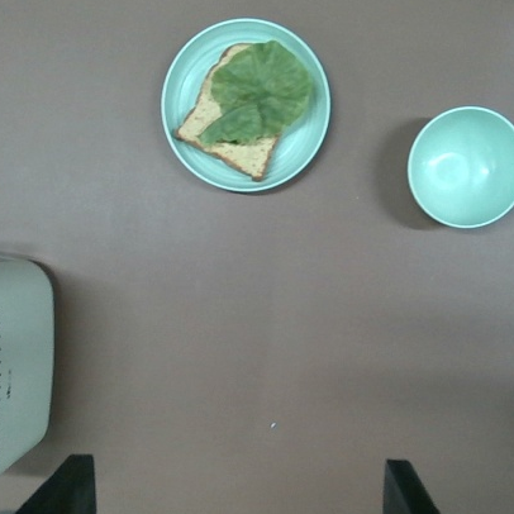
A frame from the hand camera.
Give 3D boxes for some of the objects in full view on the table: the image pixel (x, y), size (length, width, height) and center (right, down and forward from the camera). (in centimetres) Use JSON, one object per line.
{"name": "light blue plate", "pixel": [299, 144], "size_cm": [20.0, 19.6, 2.0], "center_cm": [-1.2, -17.9, 60.8]}

